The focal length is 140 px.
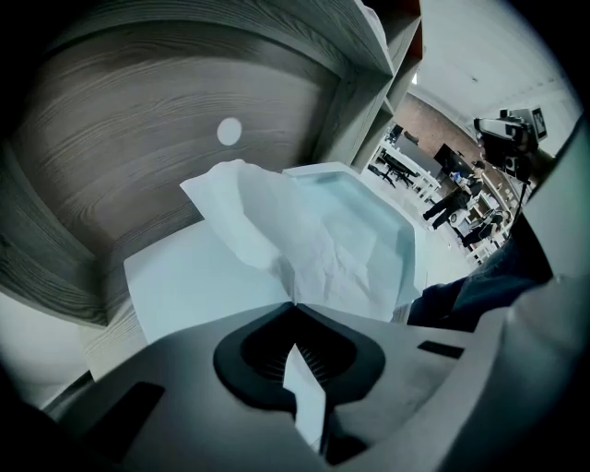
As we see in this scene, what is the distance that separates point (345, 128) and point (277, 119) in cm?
20.1

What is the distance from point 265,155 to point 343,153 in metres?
0.23

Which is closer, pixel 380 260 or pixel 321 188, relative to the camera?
pixel 380 260

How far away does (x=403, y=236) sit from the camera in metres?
0.32

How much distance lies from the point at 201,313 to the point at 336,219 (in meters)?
0.28

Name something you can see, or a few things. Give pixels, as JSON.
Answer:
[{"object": "sheet", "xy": [313, 242]}, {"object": "sleeve", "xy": [267, 217]}]

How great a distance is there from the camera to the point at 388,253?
27.6cm

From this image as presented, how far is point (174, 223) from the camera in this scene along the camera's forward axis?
0.20 meters

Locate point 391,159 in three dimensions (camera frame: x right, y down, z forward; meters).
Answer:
(1.728, -1.343, 1.980)

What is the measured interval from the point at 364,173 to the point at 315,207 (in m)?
0.45

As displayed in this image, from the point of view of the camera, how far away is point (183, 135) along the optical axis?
0.15 metres

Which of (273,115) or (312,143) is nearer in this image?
(273,115)

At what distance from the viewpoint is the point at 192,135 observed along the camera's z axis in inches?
6.19

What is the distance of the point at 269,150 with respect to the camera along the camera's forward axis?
0.990 ft

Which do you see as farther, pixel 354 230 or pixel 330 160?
pixel 330 160

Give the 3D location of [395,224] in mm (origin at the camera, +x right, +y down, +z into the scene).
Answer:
(265, -30, 316)

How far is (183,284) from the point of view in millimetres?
141

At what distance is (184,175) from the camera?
0.630 feet
